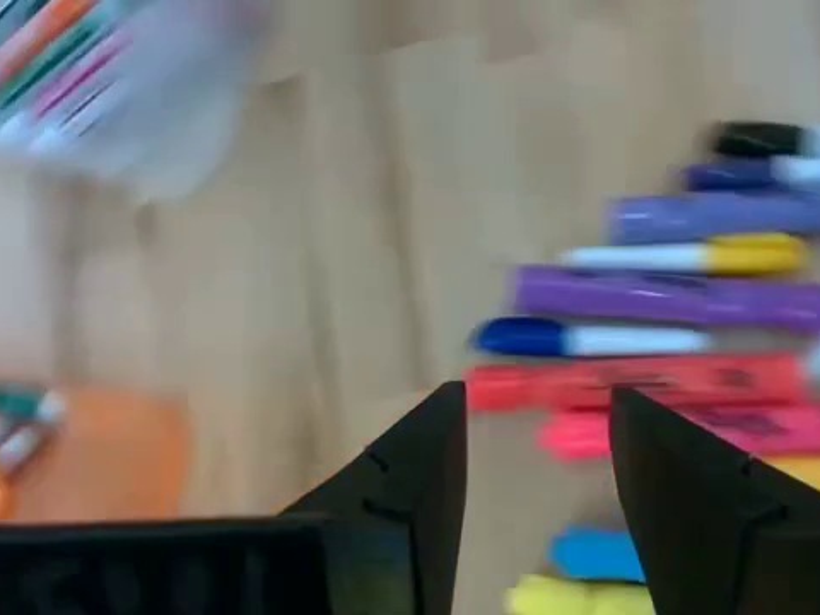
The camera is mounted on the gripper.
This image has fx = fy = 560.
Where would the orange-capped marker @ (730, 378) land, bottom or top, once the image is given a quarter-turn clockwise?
bottom

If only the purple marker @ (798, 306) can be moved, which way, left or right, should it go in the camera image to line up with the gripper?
left

